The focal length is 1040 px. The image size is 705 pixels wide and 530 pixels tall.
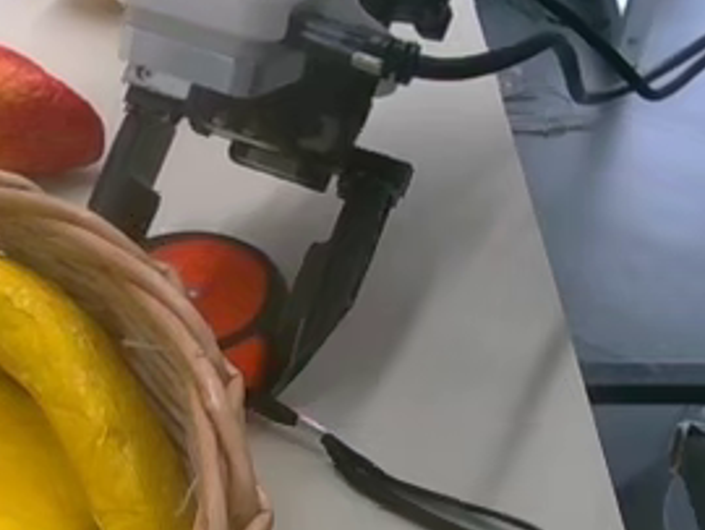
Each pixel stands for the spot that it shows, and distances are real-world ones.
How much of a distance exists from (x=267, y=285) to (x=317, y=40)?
0.10 meters

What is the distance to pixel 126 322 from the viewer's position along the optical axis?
262 mm

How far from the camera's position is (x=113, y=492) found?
252mm

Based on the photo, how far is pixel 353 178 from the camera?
1.100 ft

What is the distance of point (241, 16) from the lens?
275 millimetres

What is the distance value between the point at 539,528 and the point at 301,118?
0.485 ft

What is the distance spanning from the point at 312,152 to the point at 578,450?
0.435 feet

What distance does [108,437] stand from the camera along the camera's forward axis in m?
0.26

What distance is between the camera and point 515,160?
1.486ft

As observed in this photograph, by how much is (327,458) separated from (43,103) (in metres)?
0.18

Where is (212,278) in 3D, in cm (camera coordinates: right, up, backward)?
(-4.9, -0.5, -35.7)

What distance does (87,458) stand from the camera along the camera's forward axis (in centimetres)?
25.8

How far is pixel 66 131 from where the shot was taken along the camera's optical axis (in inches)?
16.07

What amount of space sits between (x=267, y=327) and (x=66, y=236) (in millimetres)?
99

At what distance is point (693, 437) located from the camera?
0.346 feet

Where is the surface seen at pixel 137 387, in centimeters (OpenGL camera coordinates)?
(-5.6, -3.2, -26.5)

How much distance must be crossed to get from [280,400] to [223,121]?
0.323 feet

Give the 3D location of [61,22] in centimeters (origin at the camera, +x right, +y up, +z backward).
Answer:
(-14.5, 12.1, -51.5)
